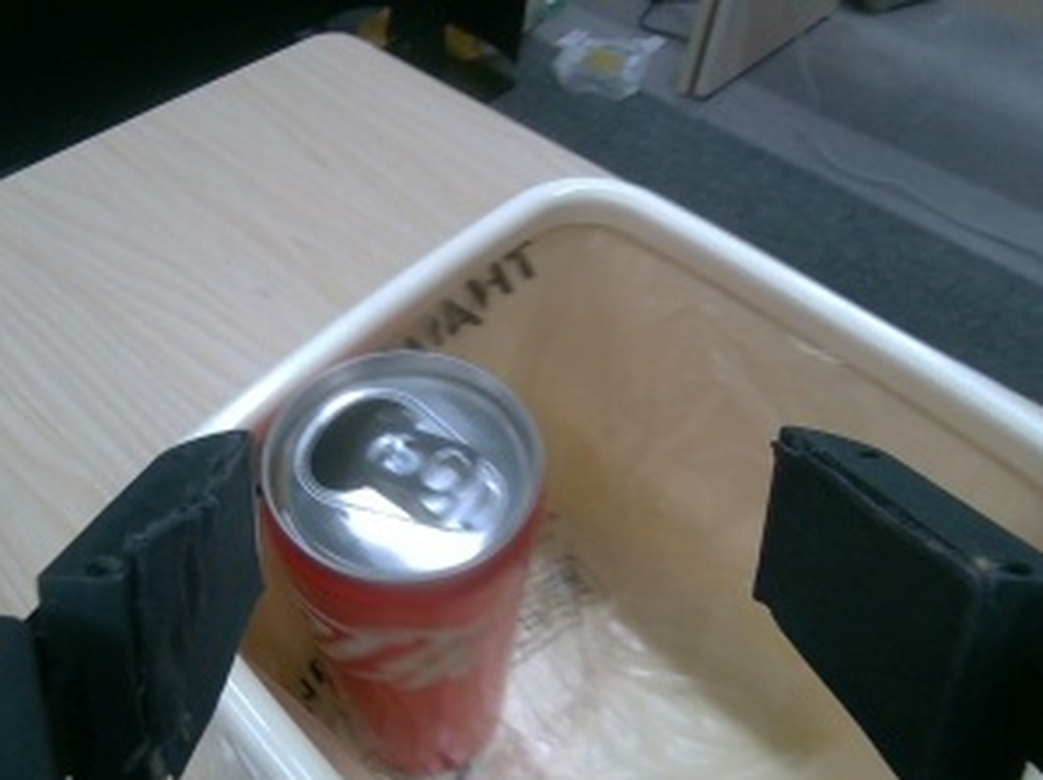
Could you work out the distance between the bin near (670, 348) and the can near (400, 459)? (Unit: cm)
10.5 cm

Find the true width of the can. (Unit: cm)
4.6 cm

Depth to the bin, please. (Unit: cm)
21.9 cm

